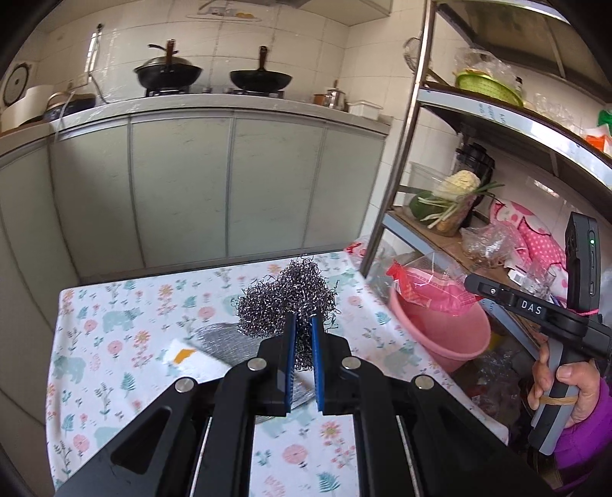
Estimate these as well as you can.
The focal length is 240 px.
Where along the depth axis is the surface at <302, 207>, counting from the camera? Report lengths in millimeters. 1094 millimeters
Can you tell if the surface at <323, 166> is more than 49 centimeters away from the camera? yes
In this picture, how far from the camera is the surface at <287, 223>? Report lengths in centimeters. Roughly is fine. 111 centimeters
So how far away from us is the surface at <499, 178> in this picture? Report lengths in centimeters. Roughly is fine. 60 centimeters
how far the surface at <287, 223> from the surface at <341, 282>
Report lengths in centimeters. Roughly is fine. 76 centimeters
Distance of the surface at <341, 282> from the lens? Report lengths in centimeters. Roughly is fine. 39 centimeters
